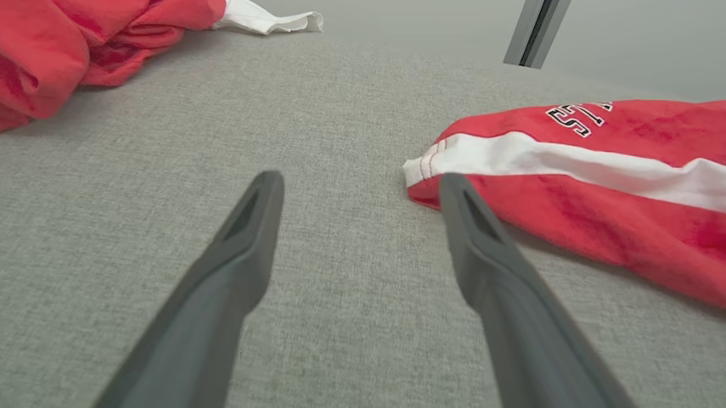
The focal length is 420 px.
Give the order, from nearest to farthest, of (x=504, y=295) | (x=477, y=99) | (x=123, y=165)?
(x=504, y=295) < (x=123, y=165) < (x=477, y=99)

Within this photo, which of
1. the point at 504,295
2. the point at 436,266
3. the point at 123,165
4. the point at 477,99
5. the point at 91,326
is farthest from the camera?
the point at 477,99

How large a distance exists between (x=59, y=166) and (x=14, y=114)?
51mm

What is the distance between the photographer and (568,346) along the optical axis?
6.4cm

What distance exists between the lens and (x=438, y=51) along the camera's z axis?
2.272 feet

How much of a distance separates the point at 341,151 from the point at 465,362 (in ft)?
0.437

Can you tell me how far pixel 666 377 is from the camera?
169 millimetres

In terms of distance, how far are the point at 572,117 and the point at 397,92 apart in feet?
0.419

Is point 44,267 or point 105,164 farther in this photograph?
point 105,164

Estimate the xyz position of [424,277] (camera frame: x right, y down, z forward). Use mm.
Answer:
(27, 32, 190)

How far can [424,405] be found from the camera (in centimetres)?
15.5

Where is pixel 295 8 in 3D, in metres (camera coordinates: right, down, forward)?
(-0.112, -0.327, 0.662)

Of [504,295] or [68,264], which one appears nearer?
[504,295]

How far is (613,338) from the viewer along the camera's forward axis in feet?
0.587

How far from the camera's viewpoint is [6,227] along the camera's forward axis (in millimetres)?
187

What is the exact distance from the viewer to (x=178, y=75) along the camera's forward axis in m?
0.298

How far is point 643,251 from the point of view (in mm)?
187

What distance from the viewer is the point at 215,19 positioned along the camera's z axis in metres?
0.320

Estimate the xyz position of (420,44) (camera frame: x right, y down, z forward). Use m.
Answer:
(0.099, -0.275, 0.685)

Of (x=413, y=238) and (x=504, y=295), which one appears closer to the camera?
(x=504, y=295)

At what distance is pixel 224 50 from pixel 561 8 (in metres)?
0.556

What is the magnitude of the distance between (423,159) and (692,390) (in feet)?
0.493

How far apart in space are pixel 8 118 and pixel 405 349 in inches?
9.80
